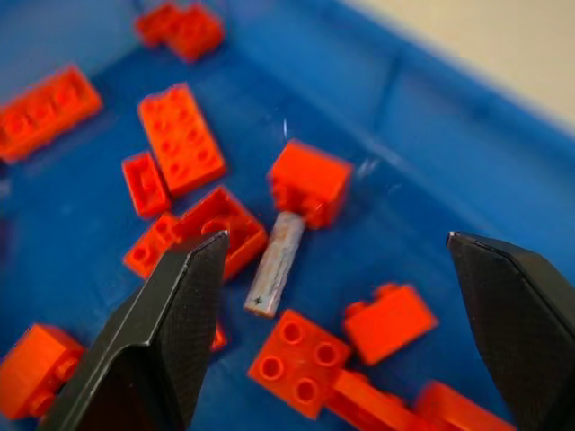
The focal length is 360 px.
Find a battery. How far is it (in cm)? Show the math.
Location: (274, 263)
Endpoints: (257, 315), (295, 214)
Apparent size = √((295 − 257)² + (315 − 214)²) = 108 px
Real size ≈ 4.9 cm
Distance from the camera = focal length × real size ÷ apparent size = 360 × 4.9 ÷ 108 = 16.3 cm
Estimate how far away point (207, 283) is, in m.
0.083
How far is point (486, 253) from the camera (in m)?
0.081
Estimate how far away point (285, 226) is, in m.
0.164
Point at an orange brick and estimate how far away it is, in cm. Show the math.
Location: (307, 181)
Endpoints: (271, 169), (344, 203)
Apparent size = √((344 − 271)² + (203 − 169)²) = 81 px
Real size ≈ 3.8 cm
Distance from the camera = focal length × real size ÷ apparent size = 360 × 3.8 ÷ 81 = 16.9 cm
